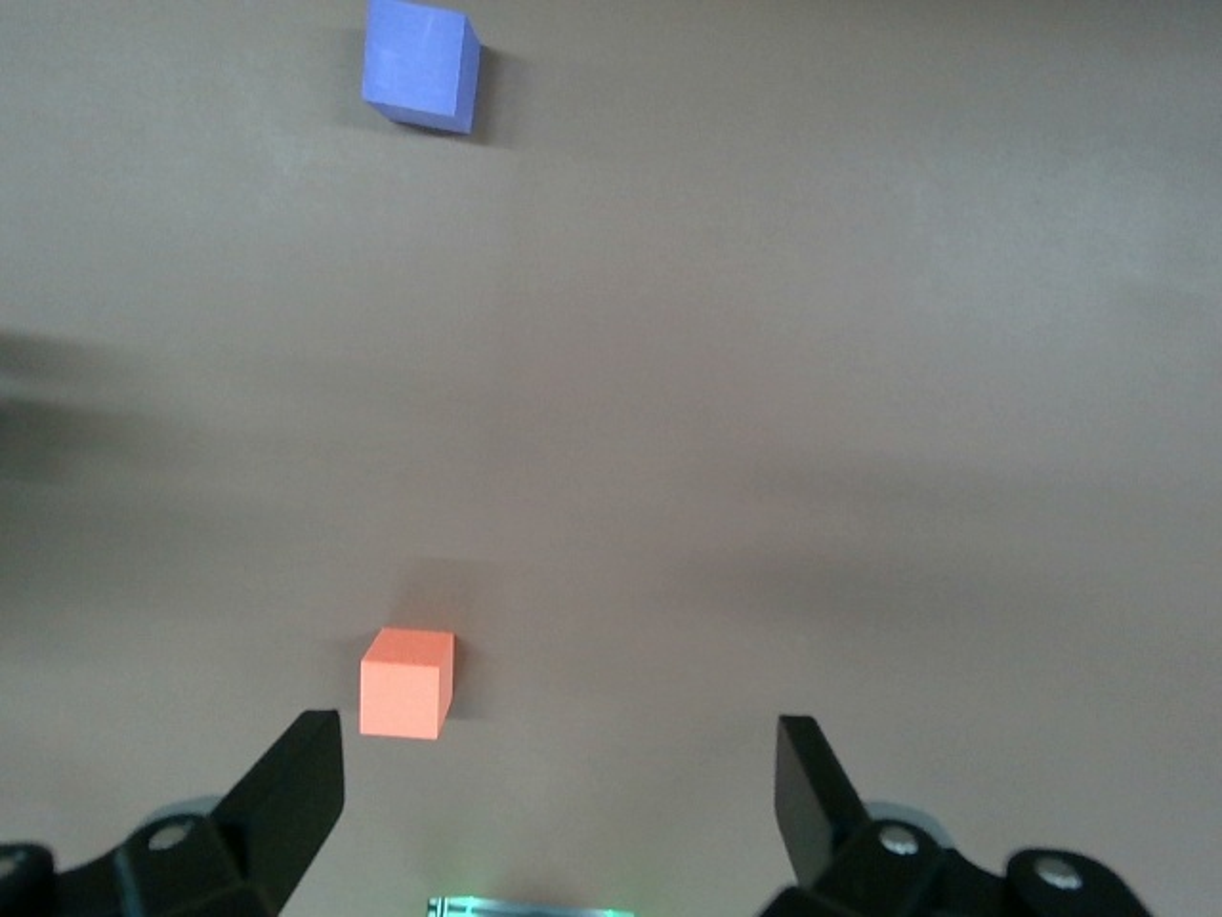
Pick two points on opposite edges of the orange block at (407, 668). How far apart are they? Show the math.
True span ~ 8.3 cm
Edges: (402, 736), (410, 629)
Span in pixels = sqrt((410 - 402)**2 + (736 - 629)**2) = 107 px
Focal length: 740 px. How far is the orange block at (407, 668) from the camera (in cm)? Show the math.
Depth = focal length * true span / span in pixels = 740 * 8.3 / 107 = 57.4 cm
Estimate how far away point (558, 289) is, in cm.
55.4
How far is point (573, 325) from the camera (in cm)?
56.0
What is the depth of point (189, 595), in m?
0.60
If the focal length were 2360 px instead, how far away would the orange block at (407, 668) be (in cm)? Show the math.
Depth = focal length * true span / span in pixels = 2360 * 8.3 / 107 = 183.1 cm
